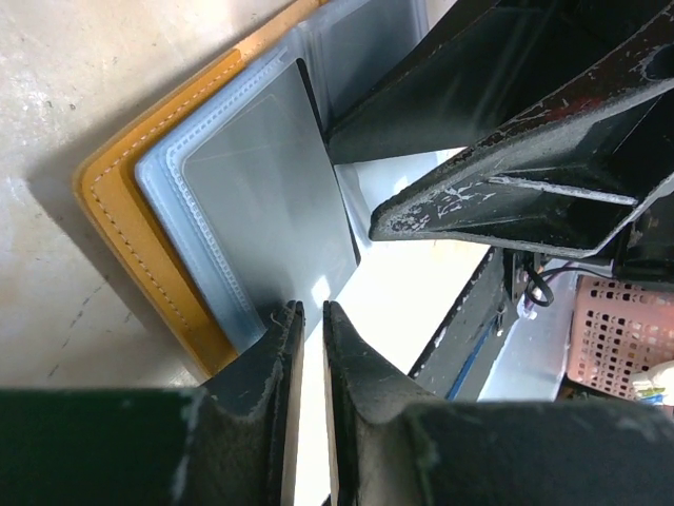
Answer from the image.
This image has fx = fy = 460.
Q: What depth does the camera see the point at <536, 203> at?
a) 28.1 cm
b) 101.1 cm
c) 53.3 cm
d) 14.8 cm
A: d
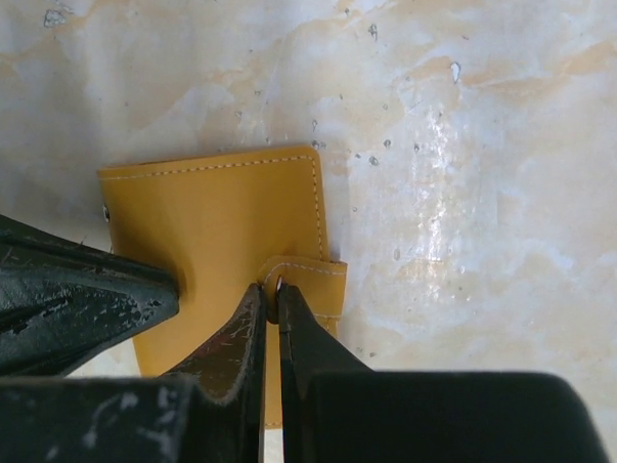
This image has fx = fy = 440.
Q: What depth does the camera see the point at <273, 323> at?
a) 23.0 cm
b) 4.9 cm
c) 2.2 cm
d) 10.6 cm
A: d
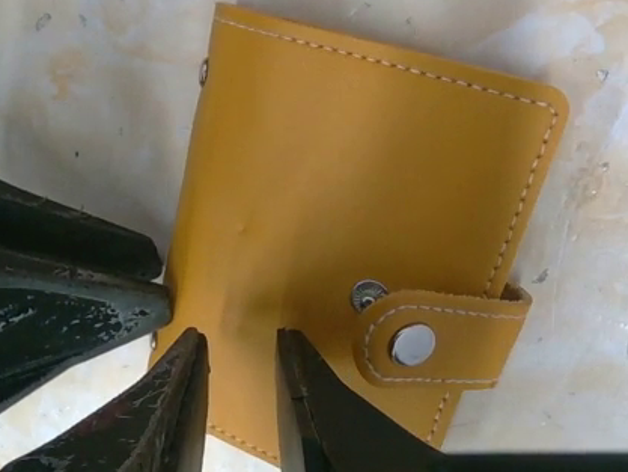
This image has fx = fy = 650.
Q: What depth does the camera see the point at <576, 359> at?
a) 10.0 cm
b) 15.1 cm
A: b
